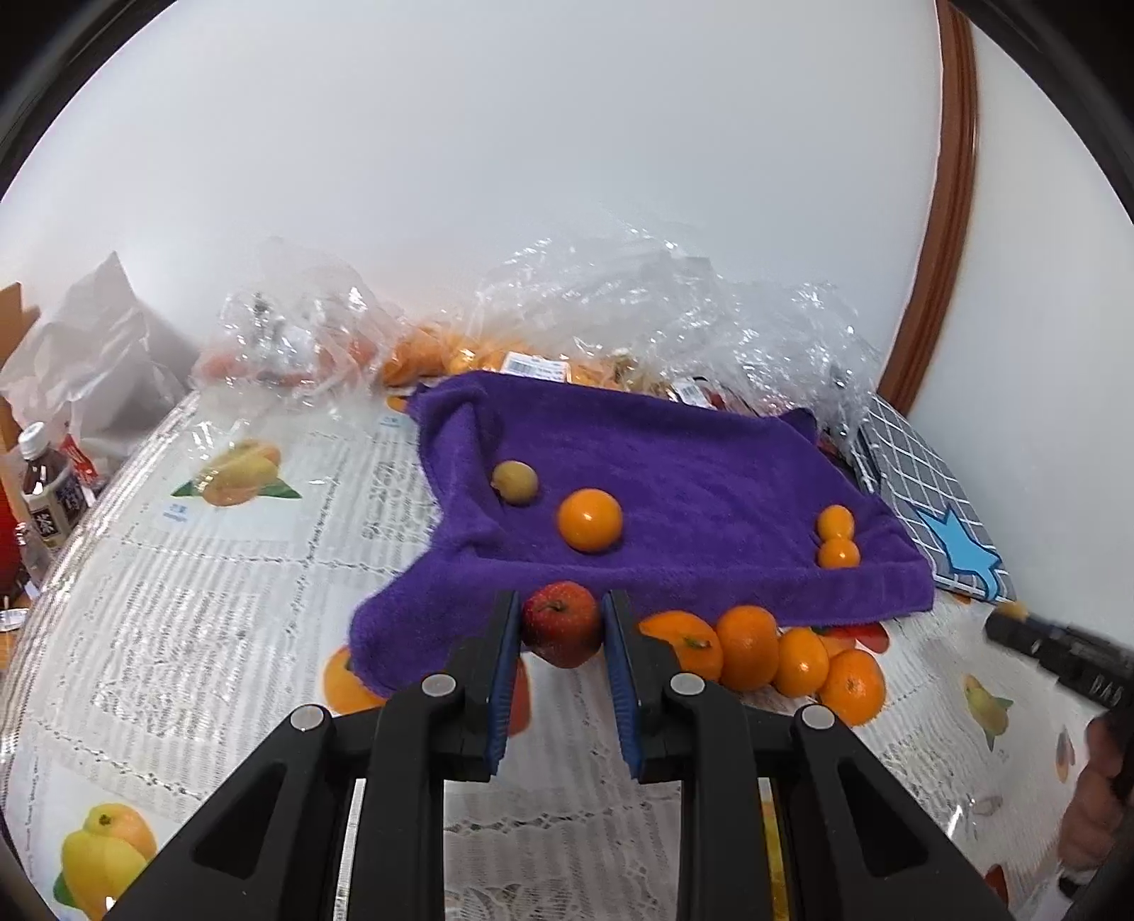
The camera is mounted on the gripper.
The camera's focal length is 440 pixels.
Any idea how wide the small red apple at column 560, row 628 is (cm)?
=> Approximately 2.3cm.
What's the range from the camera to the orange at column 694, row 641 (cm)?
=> Approximately 15.8cm.
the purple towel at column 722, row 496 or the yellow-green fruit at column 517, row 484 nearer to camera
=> The yellow-green fruit.
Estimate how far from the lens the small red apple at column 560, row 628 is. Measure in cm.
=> Approximately 11.0cm.
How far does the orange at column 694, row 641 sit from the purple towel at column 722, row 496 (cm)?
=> Approximately 18.3cm.
